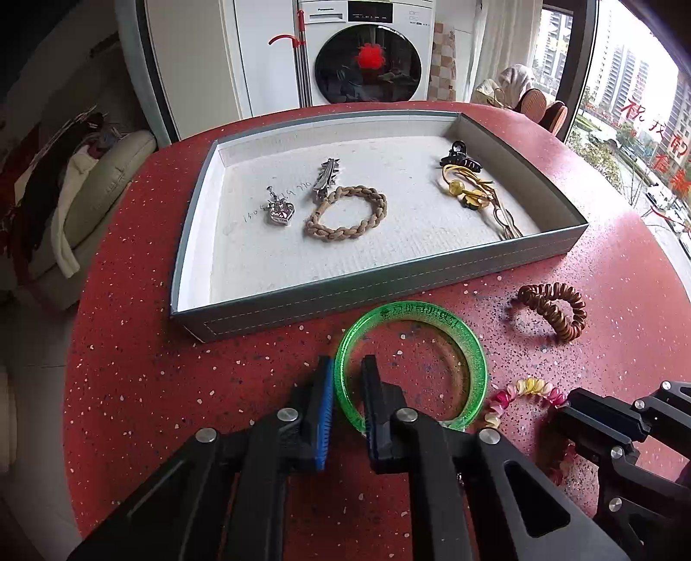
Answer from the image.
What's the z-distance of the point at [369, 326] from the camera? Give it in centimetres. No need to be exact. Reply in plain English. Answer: From where the picture was taken, the point at [369, 326] is about 14 centimetres away.
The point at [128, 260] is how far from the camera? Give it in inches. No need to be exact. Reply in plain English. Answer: The point at [128, 260] lies at roughly 7 inches from the camera.
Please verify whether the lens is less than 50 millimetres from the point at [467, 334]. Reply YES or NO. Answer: NO
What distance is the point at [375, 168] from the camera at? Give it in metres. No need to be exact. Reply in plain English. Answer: From where the picture was taken, the point at [375, 168] is about 0.22 metres away.
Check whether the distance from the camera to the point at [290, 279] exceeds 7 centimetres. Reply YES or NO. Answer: YES
